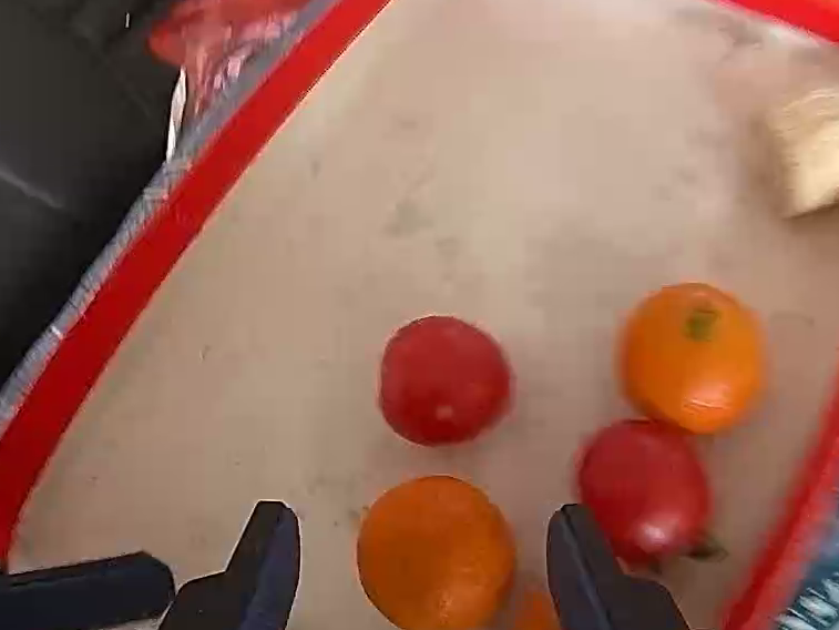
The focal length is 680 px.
Q1. The small red tomato at pixel x=446, y=374 width?
A1. I'd put it at 32 mm.

Q2. How far away from the viewer does the small red tomato at pixel x=446, y=374 sit?
A2. It's roughly 159 mm from the lens.

Q3. From where this photo was taken, how far away is the orange fruit at pixel x=433, y=549?
A3. It's roughly 138 mm from the lens.

